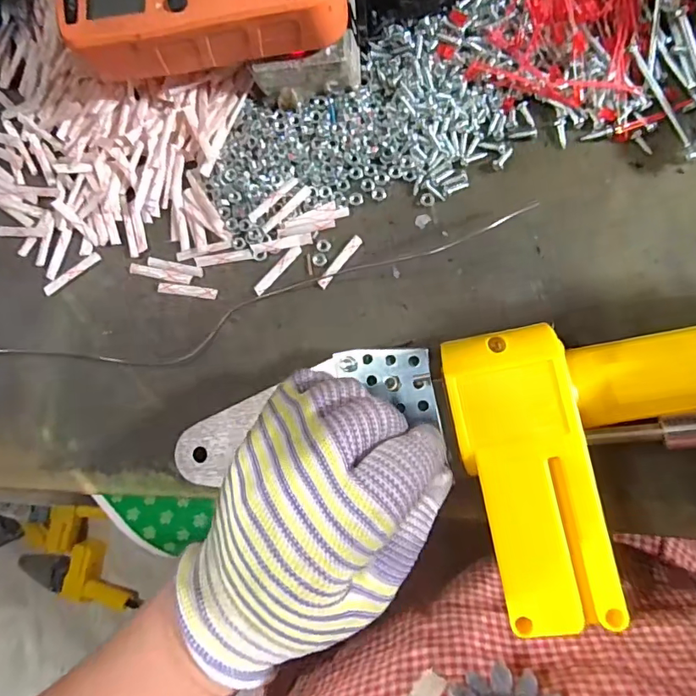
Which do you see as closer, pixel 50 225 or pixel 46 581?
pixel 50 225

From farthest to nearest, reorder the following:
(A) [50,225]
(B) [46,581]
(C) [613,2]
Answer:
(B) [46,581] > (A) [50,225] > (C) [613,2]

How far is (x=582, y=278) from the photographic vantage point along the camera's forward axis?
238 mm

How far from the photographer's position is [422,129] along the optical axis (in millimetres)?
244

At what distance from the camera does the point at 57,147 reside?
274 millimetres

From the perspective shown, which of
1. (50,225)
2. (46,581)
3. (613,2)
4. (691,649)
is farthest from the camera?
(46,581)

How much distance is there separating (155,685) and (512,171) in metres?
0.28

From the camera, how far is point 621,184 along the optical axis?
0.24 m

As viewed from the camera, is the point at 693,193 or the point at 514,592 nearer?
the point at 514,592

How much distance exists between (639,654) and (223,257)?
0.821ft

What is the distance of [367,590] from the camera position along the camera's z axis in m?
0.20

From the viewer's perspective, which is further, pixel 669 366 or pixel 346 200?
pixel 346 200

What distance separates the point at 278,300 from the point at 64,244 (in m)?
0.13

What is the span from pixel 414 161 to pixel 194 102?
0.12m

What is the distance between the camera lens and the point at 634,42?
224 mm

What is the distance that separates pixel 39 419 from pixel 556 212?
0.29 meters

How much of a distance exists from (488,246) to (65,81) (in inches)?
9.73

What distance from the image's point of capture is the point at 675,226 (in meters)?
0.23

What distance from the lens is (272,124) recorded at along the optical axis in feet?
0.83

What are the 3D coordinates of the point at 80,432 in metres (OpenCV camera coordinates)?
(-0.143, 0.044, 0.273)

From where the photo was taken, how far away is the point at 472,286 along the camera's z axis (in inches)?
9.73

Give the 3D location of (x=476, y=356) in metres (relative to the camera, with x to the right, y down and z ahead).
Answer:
(0.053, 0.003, 0.204)

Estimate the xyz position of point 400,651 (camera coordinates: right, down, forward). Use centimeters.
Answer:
(2.1, 12.0, 20.7)
